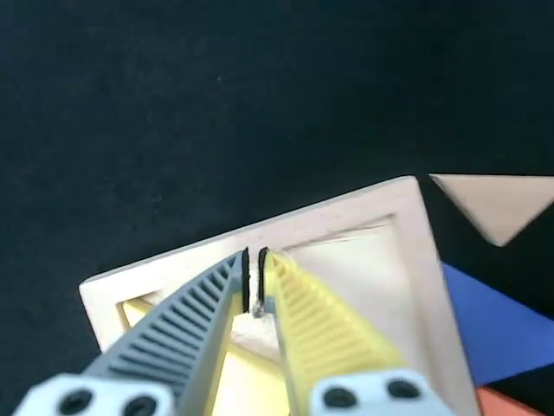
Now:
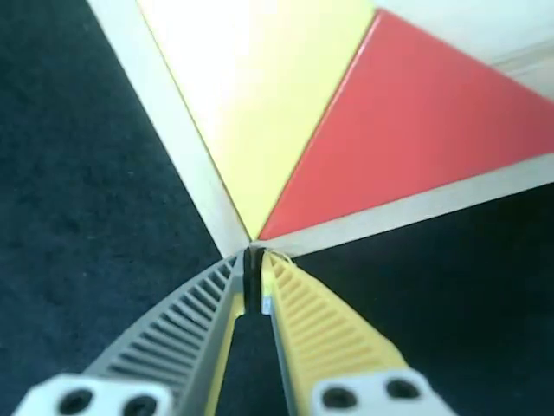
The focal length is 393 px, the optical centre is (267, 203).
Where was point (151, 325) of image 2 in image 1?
on the gripper
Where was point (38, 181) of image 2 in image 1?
out of view
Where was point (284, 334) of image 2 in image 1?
moved
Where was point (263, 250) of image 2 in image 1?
moved
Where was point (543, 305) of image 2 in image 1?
out of view
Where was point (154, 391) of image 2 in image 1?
on the gripper
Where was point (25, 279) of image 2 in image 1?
out of view
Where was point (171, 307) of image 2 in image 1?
on the gripper
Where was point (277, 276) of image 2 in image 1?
moved
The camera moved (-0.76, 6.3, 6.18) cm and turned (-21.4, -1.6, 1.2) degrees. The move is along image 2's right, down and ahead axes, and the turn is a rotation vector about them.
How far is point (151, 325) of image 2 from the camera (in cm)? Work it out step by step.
In image 1: it moves with the camera, so can't triangulate
Depth ≈ 9.2 cm
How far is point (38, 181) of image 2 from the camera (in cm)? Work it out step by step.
In image 1: out of view, so can't triangulate
Depth ≈ 11.8 cm
